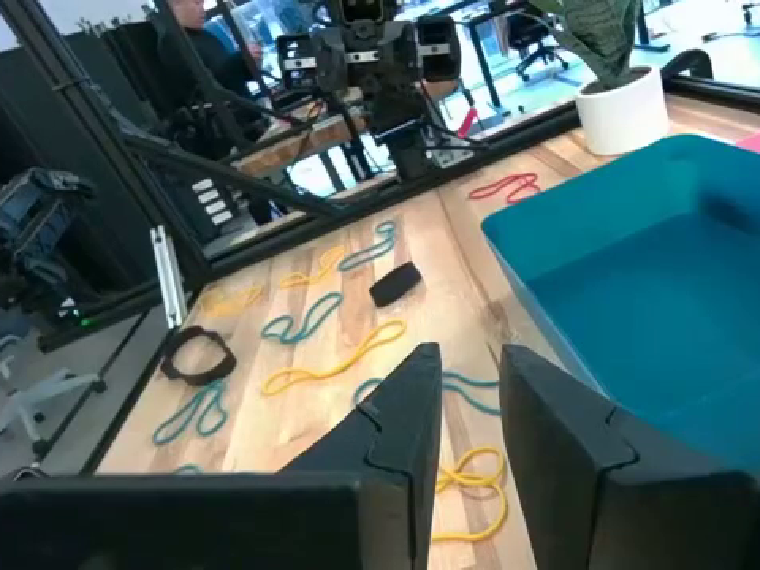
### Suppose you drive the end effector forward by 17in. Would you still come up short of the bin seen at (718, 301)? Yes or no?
No

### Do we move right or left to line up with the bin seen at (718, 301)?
Right

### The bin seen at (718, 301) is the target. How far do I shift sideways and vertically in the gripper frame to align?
7.0in right / 2.8in down

